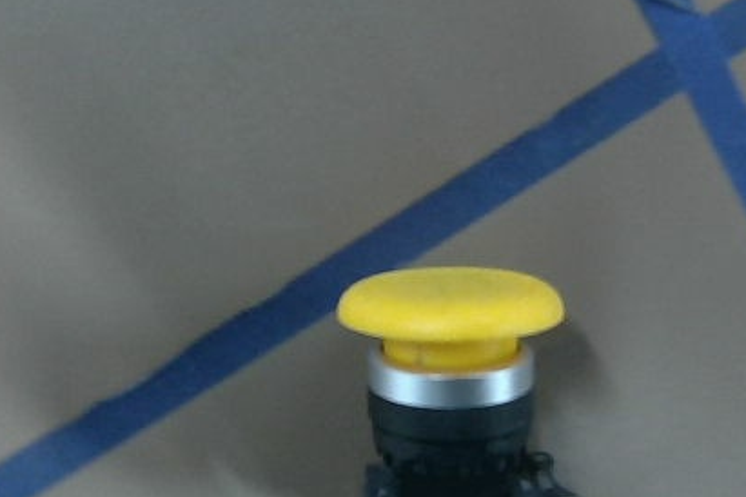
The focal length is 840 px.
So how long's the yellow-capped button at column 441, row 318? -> I make the yellow-capped button at column 441, row 318 about 3.9 centimetres.
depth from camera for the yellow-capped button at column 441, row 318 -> Its depth is about 14.1 centimetres.
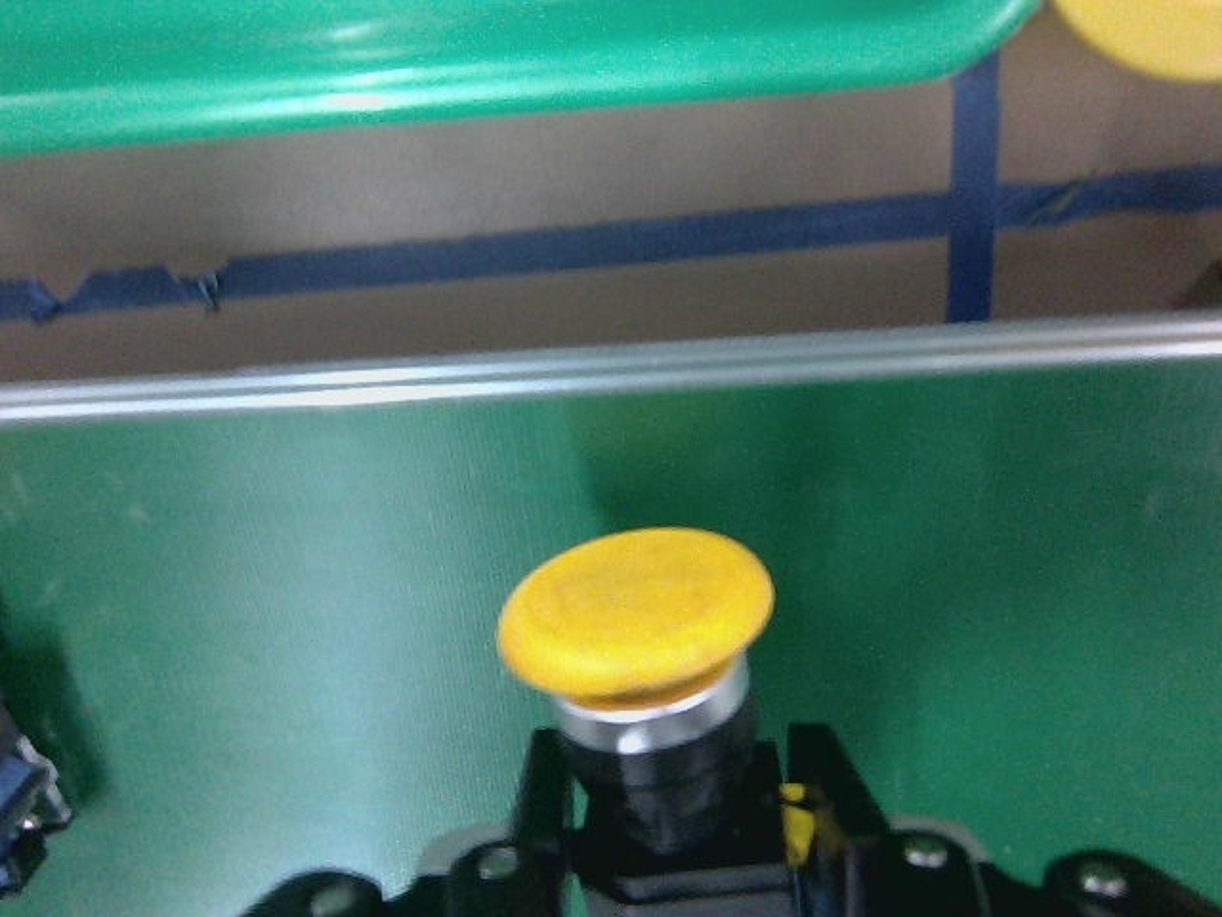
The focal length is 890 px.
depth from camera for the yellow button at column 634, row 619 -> Its depth is about 12.4 centimetres.
